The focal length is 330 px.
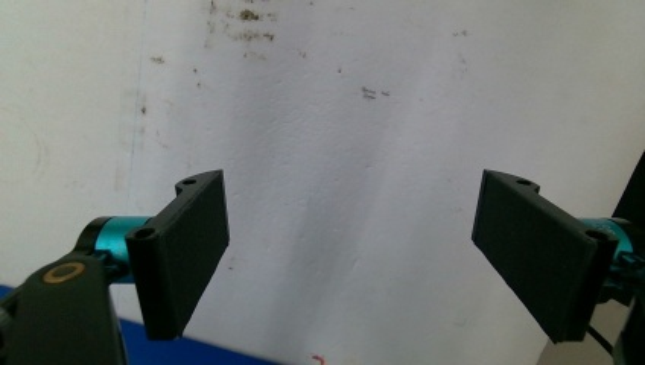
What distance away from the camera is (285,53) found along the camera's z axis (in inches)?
7.52

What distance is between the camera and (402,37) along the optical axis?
18.5cm

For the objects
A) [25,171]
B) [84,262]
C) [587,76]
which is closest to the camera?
[84,262]

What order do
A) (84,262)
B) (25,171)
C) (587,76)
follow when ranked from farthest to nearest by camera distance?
(25,171)
(587,76)
(84,262)

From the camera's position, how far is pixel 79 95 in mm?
204

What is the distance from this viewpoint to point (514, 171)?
7.80 inches

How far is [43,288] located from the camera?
6.0cm

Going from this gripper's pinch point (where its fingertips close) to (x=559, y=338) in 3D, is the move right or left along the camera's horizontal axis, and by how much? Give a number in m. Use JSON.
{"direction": "right", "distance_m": 0.044}

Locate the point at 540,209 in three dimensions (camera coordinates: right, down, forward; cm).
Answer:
(5.3, 0.6, 8.0)

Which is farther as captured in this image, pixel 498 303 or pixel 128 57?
pixel 498 303

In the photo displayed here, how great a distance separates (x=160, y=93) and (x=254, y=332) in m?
0.172

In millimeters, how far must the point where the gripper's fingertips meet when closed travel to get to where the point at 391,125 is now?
98

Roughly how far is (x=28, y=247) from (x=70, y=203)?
49mm

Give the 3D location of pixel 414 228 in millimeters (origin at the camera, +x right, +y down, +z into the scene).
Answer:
(58, 29, 210)

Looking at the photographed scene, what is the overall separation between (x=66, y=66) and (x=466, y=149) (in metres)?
0.248

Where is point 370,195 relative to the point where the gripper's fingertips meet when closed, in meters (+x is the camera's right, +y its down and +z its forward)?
(0.020, 0.001, 0.094)

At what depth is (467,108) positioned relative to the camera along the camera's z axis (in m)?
0.192

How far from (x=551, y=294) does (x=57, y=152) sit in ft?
0.880

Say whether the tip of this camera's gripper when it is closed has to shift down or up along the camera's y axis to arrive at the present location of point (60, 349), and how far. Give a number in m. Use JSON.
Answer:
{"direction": "down", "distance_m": 0.016}

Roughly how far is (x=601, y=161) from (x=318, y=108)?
171mm

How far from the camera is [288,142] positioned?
203 mm

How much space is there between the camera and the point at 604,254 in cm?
6.6

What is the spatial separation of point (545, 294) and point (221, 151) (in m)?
0.180

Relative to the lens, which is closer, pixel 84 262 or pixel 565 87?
pixel 84 262

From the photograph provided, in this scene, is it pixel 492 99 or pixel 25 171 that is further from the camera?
pixel 25 171

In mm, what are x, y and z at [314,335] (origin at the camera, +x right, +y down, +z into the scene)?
(-6, 108, 233)

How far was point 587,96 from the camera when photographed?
18.6cm
